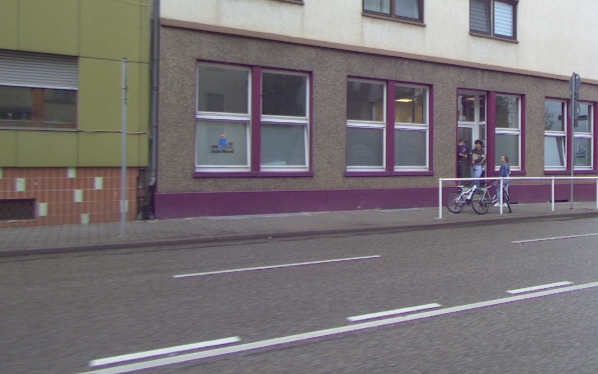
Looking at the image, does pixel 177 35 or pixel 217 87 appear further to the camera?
pixel 217 87

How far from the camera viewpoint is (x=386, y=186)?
1417cm

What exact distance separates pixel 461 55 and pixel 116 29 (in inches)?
390

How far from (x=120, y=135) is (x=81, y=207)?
1665 mm

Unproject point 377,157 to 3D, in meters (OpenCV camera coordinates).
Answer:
(2.32, -0.84, 14.35)

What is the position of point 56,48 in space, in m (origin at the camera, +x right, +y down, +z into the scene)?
(-5.00, -2.80, 10.99)

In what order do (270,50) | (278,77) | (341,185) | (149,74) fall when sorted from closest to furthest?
(149,74) → (270,50) → (341,185) → (278,77)

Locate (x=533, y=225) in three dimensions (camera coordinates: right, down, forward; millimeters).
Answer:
(5312, 870, 10597)

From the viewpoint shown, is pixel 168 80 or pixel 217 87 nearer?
pixel 168 80

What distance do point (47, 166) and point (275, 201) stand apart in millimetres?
4983

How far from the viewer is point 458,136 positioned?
1547cm

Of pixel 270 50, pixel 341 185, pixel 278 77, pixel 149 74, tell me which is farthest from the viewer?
pixel 278 77

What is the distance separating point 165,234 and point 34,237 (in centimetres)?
207

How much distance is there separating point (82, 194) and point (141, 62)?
3.04 meters

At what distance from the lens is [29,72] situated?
11.0 metres

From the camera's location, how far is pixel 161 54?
11.8 meters

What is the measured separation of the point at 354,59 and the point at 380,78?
3.46 ft

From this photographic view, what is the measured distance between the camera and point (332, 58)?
13.3 metres

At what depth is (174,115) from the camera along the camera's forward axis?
12.0m

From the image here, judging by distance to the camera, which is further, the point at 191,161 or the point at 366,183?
the point at 366,183

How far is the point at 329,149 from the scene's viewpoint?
13.5 m

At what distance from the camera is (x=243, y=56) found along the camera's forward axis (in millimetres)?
12399

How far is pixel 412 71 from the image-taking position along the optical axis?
1432 centimetres
